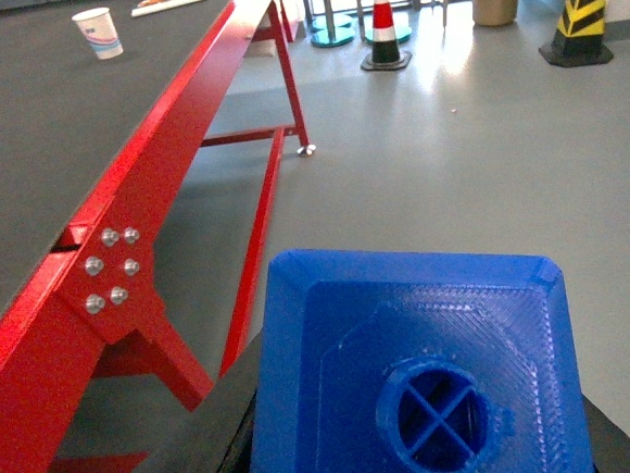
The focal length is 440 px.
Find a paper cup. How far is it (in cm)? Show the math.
Location: (97, 32)
Opposite edges: (86, 39), (115, 28)
Span in the image = √((115 - 86)² + (39 - 28)²) = 31 px
Actual span ≈ 6.5 cm
Distance = focal length · actual span / span in the image = 440 · 6.5 / 31 = 92.3 cm
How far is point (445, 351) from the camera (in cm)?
6.4
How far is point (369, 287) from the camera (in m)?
0.064
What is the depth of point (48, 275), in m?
0.430
